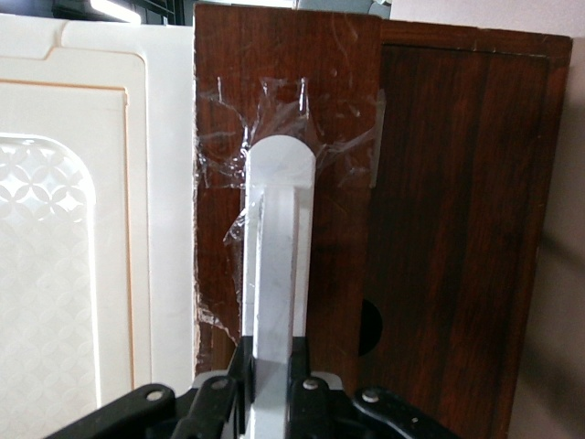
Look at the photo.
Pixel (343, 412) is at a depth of 11 cm.
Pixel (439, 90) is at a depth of 19 cm.
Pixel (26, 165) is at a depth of 20 cm.
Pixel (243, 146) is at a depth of 16 cm.
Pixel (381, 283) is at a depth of 22 cm.
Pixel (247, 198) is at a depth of 14 cm.
